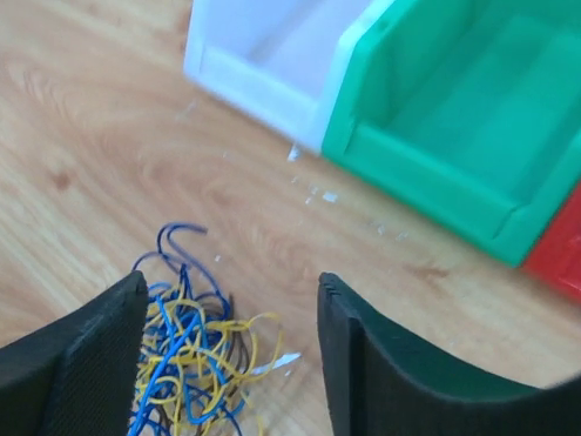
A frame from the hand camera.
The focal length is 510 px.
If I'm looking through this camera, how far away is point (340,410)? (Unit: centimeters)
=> about 11.7 cm
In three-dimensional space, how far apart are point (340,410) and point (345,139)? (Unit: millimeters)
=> about 188 mm
